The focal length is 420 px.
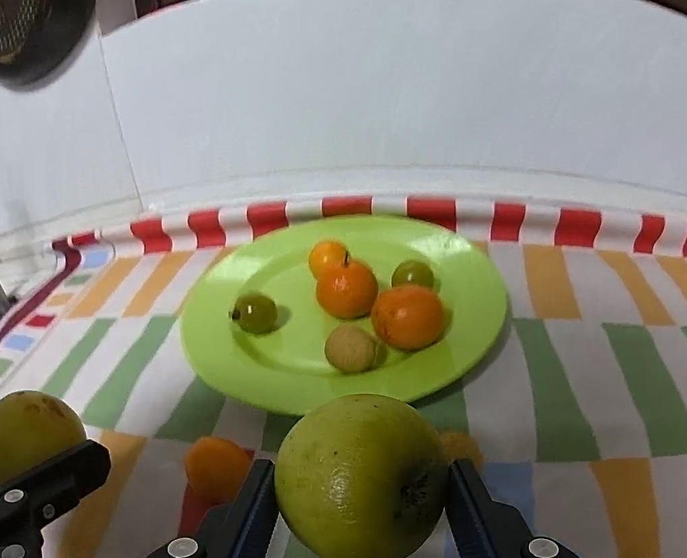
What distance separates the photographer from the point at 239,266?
0.328 m

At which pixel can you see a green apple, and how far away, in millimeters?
(362,488), 83 millimeters

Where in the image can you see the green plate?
(234, 291)

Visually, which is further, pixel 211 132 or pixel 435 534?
pixel 211 132

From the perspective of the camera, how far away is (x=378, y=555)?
0.082 m

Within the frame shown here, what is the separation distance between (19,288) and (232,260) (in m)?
0.355

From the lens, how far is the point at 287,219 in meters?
0.377

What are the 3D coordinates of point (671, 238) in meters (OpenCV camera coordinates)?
(0.312, -0.056, 0.311)

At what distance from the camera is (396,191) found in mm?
360

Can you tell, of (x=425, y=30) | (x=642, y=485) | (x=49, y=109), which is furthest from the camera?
(x=49, y=109)

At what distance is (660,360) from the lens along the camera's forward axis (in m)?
0.214

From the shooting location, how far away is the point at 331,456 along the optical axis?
8.9cm

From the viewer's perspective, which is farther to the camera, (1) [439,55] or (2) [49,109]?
(2) [49,109]

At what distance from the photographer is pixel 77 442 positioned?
12.0cm

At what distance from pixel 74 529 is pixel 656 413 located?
332 mm

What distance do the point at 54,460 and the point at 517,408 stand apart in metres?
0.214

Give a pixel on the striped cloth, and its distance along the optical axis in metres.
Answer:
(627, 378), 0.206 metres

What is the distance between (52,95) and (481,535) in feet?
1.700

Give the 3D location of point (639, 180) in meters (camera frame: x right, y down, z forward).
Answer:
(0.275, -0.109, 0.317)

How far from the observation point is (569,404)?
0.648ft
